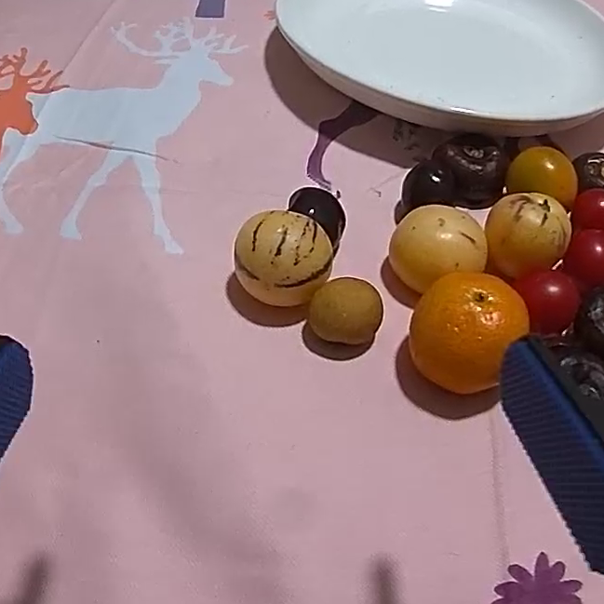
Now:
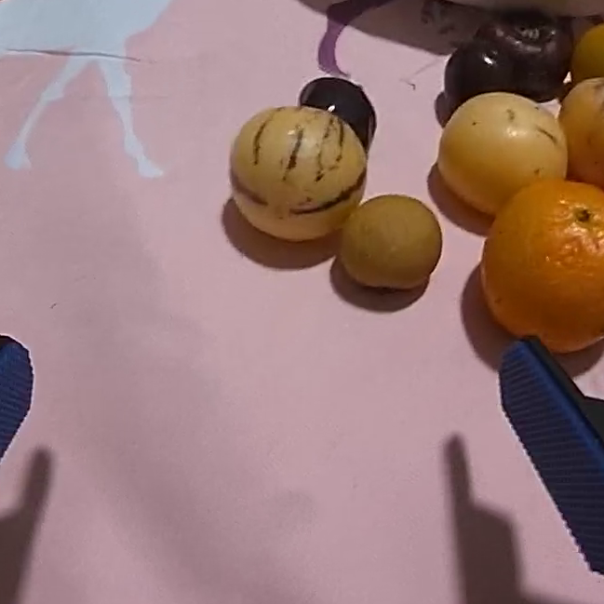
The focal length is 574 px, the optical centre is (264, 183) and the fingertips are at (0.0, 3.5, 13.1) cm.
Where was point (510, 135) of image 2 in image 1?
[439, 237]
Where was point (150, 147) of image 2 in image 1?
[174, 231]
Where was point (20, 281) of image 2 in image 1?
[70, 323]
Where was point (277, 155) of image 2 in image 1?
[268, 246]
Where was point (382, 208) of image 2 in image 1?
[340, 287]
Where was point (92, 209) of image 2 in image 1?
[129, 274]
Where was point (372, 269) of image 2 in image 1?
[330, 329]
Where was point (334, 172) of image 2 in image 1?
[307, 260]
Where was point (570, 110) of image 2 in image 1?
[492, 218]
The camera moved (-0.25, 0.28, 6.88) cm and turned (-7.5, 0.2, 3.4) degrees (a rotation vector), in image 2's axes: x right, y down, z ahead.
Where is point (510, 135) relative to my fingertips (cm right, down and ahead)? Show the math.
In image 1: (439, 237)
Lens distortion: too large to triangulate
Depth ≈ 16.1 cm
Right of the camera ≈ 7.4 cm
Down from the camera ≈ -1.4 cm
Offset = (right, down, depth) - fingertips = (7.4, -1.4, 16.1) - (0.0, 3.5, 13.1) = (7.4, -4.9, 3.0) cm
Is that point where the fingertips would close? no
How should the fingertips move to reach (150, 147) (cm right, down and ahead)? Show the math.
In image 1: (174, 231)
Lens distortion: small
Without the rotation = (174, 231) rotated by (7.5, -0.2, -3.4) degrees = (173, 161)
Disparity in x = 173 - 150 = 23 px
Pixels from centre = 173 - 264 = -91 px
Depth = (focal length · move right - pixels from centre · move ahead) / disparity = (574 · (-0.25) - (-91) · 6.88) / 23 = (-143.5 - (-626.08)) / 23 = 482.58 / 23 = 21.0 cm
Right of the camera = (x - centre x) · depth / focal length = (150 - 264) · 21.0 / 574 = -4.2 cm
Down from the camera = (y - centre y) · depth / focal length = (147 - 183) · 21.0 / 574 = -1.3 cm
Offset = (right, down, depth) - fingertips = (-4.2, -1.3, 21.0) - (0.0, 3.5, 13.1) = (-4.2, -4.8, 7.9) cm
Is that point where the fingertips would close? no
